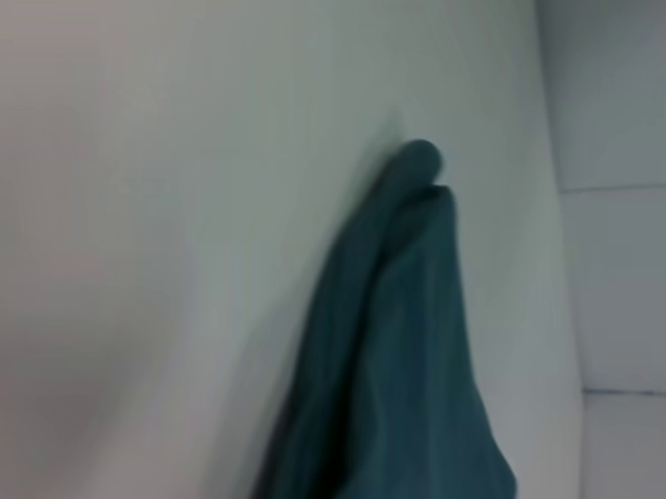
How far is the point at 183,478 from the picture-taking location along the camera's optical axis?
0.198 m

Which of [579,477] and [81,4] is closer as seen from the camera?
[81,4]

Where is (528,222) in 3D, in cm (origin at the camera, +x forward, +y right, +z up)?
(80.5, 19.5, 2.7)

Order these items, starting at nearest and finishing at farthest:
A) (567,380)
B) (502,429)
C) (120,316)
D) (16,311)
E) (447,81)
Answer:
(16,311) < (120,316) < (447,81) < (502,429) < (567,380)

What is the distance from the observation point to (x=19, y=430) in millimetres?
148

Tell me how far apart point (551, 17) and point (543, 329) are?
14.30 inches

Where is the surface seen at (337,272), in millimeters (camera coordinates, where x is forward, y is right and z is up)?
(287, 2, -8)

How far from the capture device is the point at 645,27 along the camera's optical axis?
91.3 cm

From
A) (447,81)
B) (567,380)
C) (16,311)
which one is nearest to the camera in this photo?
(16,311)

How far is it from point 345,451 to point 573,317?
0.997 meters

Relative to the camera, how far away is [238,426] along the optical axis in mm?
225

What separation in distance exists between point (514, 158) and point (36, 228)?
2.069ft

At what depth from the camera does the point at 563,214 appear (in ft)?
3.586

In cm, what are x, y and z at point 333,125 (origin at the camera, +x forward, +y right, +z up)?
(30.6, 0.0, 4.7)

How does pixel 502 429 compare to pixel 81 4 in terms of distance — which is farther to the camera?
pixel 502 429

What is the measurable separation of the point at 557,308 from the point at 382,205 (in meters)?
0.748

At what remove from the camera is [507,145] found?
0.701 m

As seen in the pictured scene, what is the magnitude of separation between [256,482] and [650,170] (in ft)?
2.978

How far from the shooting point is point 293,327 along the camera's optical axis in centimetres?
26.3

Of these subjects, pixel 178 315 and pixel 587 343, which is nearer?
pixel 178 315

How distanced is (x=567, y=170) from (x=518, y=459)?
48.8 centimetres

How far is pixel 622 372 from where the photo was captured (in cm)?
125.1

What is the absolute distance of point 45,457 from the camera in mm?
154
